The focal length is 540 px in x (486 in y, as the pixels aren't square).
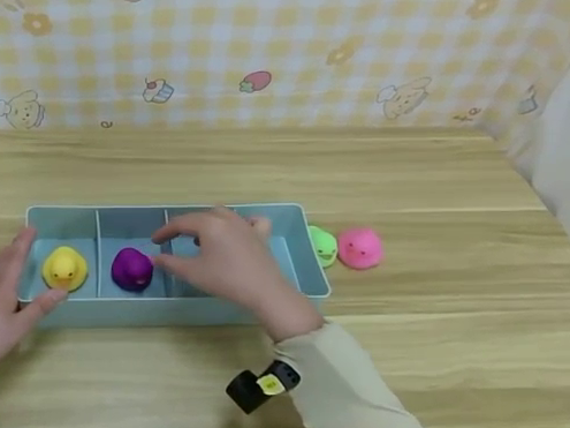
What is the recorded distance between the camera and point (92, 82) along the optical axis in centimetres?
61.6

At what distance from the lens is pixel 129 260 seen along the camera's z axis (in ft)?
1.758

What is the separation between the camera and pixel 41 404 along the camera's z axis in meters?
0.459

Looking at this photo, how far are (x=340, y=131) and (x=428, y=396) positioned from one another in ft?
1.225

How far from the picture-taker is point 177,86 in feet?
2.178

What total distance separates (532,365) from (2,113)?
0.651 meters

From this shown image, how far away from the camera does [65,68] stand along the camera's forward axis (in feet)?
1.920

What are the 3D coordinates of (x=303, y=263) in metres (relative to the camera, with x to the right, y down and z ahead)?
(0.016, 0.057, 0.614)

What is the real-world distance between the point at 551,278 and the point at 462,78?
0.922 feet

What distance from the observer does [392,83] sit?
749mm

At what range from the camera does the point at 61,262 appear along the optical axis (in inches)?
19.91

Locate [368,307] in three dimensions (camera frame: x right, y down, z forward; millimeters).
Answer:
(78, 103, 615)

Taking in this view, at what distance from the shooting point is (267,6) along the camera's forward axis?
595 millimetres

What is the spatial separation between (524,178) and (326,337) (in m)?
0.489

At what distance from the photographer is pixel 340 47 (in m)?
0.671

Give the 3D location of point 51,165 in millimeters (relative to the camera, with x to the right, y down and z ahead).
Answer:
(-288, -64, 632)

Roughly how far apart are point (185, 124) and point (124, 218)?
0.218 m
